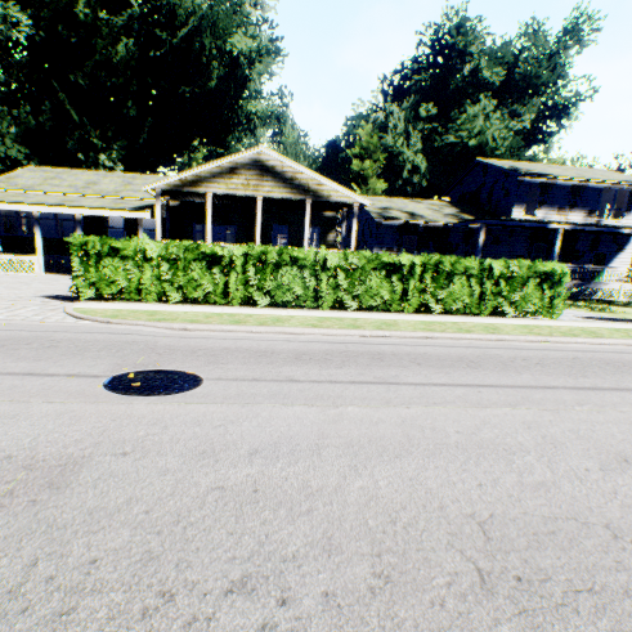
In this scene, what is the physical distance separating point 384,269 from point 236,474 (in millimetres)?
10235

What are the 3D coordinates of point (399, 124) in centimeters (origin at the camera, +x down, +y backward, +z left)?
(-2147, -4936, -928)

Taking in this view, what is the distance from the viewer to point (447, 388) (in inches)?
214

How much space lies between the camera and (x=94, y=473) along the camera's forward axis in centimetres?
272

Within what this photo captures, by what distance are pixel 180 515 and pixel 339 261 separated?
1028 centimetres

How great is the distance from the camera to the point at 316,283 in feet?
39.9

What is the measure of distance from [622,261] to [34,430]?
4002cm

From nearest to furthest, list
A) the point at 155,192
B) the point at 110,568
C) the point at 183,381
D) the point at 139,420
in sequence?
the point at 110,568 < the point at 139,420 < the point at 183,381 < the point at 155,192

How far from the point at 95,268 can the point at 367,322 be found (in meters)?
7.57

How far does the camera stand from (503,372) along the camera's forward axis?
21.3ft

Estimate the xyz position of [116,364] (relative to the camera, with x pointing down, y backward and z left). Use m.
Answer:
(0.67, -5.42, 2.73)

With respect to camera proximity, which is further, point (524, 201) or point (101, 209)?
point (524, 201)

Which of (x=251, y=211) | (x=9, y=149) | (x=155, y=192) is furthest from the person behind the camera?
(x=9, y=149)

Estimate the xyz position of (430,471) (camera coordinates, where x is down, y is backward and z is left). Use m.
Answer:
(1.20, -3.12, -0.87)

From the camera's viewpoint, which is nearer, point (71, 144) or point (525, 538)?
point (525, 538)

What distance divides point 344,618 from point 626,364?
812cm

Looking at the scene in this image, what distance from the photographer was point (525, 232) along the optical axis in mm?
31956

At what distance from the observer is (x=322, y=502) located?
102 inches

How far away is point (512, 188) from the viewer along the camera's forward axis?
104 feet

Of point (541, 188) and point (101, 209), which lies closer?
point (101, 209)

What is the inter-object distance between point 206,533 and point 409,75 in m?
63.9

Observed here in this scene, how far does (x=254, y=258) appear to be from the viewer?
462 inches

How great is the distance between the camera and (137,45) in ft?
146
